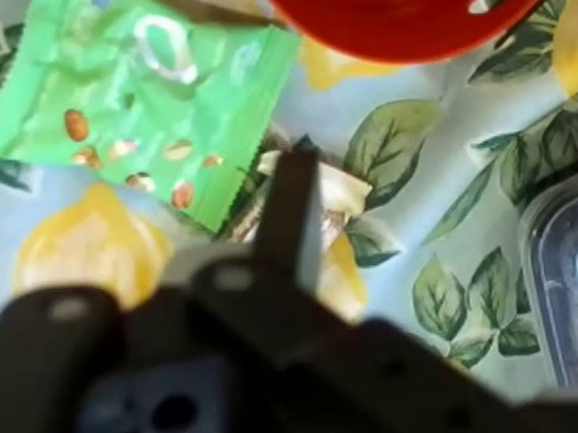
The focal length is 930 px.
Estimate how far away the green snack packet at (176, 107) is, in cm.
34.0
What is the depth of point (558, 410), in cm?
9.5
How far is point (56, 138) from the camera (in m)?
0.34
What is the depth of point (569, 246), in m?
0.36
